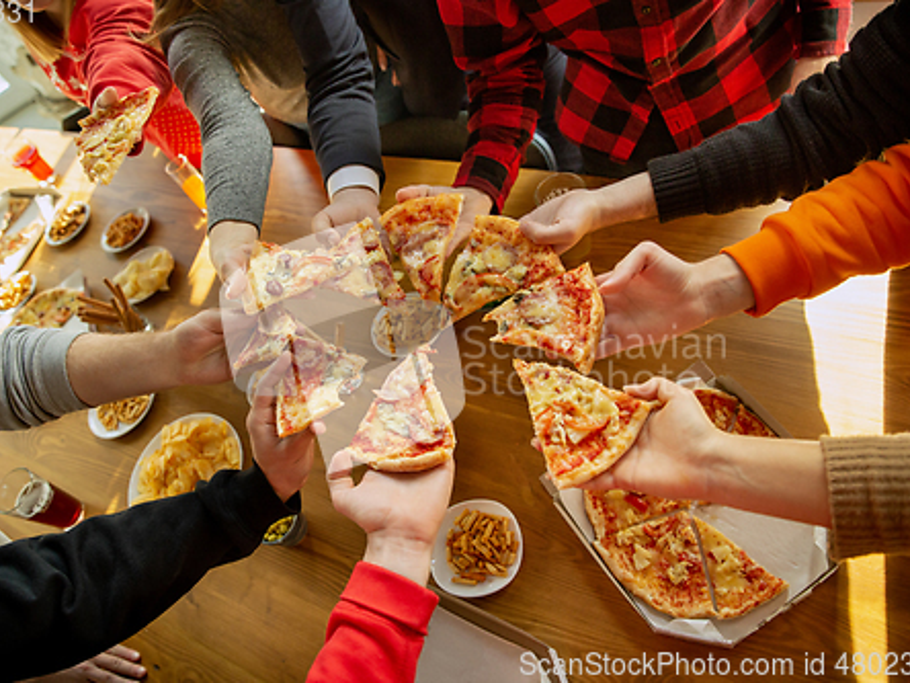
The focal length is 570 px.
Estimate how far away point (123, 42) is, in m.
0.825
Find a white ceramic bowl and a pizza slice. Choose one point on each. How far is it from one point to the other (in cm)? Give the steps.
White ceramic bowl: pixel (158, 442), depth: about 74.1 cm
Pizza slice: pixel (578, 421), depth: about 64.0 cm
Gap in the image plane: about 52.4 cm
Depth gap = 74.1 - 64.0 = 10.1 cm
Distance = sqrt(gap in the image plane^2 + depth gap^2) = sqrt(52.4^2 + 10.1^2) = 53.4 cm
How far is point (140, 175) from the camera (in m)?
1.057
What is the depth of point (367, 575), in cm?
51.8
